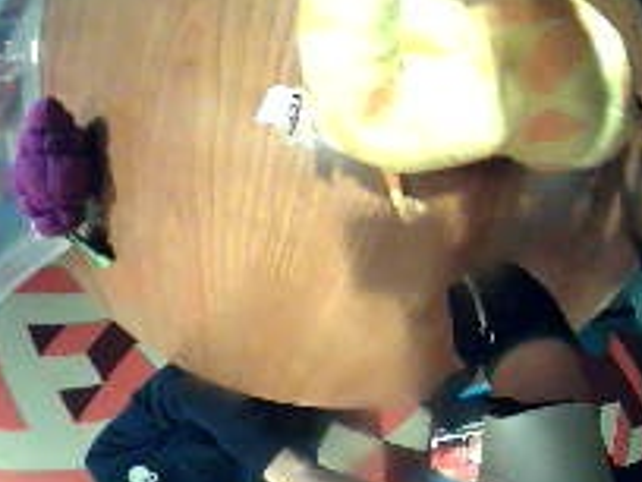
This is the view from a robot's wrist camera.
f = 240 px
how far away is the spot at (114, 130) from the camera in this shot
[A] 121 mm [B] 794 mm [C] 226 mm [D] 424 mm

A

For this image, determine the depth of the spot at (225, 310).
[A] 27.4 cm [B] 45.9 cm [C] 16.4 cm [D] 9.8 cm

C

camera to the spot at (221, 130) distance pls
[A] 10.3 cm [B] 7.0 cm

A

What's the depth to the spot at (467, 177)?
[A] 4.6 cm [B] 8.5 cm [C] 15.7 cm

B

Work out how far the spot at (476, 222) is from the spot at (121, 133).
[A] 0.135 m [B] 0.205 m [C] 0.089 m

B

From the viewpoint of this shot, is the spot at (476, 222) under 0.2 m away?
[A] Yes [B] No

A

